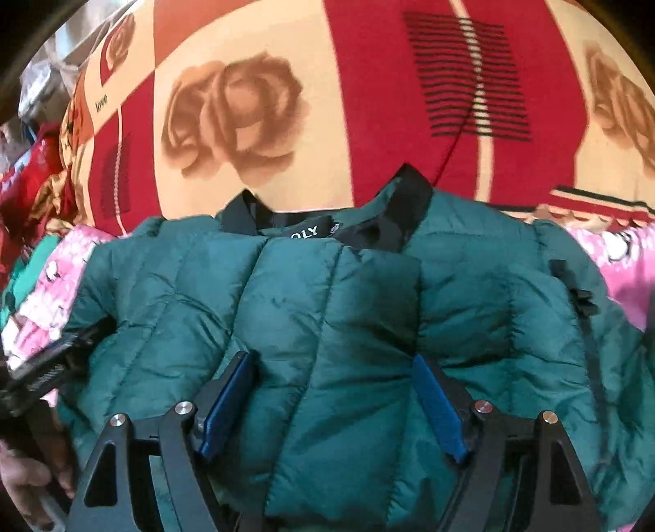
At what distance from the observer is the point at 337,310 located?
11.1 cm

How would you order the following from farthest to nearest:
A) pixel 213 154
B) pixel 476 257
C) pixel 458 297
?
pixel 213 154 → pixel 476 257 → pixel 458 297

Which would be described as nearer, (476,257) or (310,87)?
(476,257)

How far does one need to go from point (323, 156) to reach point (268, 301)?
15.3 cm

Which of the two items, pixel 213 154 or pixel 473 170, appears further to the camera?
pixel 213 154

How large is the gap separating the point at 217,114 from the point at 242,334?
0.797 ft

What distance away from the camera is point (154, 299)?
0.420 ft

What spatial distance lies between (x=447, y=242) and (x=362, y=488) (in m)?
0.138

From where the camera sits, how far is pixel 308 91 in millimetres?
177

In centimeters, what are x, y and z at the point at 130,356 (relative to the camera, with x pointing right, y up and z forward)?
(-11.2, -3.7, 10.6)

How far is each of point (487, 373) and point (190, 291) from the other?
0.511ft

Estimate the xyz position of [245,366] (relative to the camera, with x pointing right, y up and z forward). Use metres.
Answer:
(-0.034, -0.031, 0.095)

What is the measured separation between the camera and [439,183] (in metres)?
0.186

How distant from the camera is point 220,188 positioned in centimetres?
24.1

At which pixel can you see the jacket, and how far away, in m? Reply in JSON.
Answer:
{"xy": [328, 311], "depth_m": 0.111}

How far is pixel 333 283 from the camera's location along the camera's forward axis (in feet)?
0.386

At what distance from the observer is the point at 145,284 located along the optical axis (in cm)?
13.7

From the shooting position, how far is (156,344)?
10.8cm
